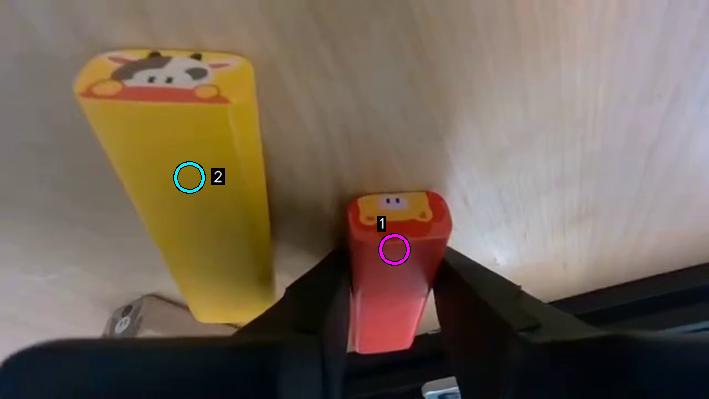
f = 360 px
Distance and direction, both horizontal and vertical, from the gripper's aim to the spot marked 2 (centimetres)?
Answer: 4.1 cm to the left, 3.7 cm up
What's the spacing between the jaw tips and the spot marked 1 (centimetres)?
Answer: 2.6 cm
